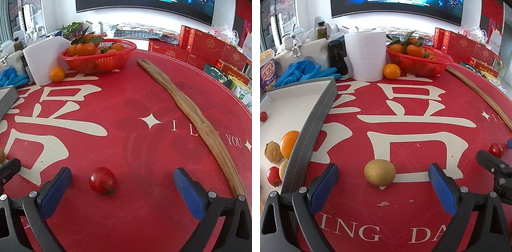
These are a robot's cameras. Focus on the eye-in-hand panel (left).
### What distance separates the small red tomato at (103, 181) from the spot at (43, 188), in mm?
48mm

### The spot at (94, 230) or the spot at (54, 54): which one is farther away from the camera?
the spot at (54, 54)

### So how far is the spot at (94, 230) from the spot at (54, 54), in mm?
300mm

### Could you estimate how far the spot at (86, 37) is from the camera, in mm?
207mm

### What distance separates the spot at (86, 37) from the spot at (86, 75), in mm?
94mm

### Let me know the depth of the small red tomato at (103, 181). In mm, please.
90mm

